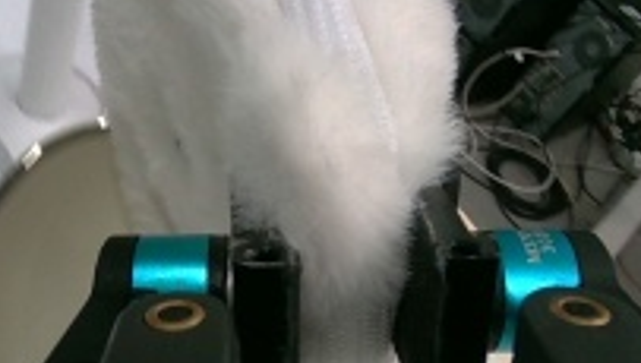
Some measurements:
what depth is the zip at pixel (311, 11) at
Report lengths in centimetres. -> Measured from the camera, the zip at pixel (311, 11) is 10.2 centimetres away.
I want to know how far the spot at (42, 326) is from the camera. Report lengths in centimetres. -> Looking through the camera, the spot at (42, 326) is about 18.8 centimetres away.
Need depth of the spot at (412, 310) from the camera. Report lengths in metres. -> The depth of the spot at (412, 310) is 0.099 metres.
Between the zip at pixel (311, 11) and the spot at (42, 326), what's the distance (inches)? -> The distance from the zip at pixel (311, 11) to the spot at (42, 326) is 5.2 inches.
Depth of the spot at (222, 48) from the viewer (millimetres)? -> The spot at (222, 48) has a depth from the camera of 103 millimetres.
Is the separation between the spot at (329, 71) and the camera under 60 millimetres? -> no
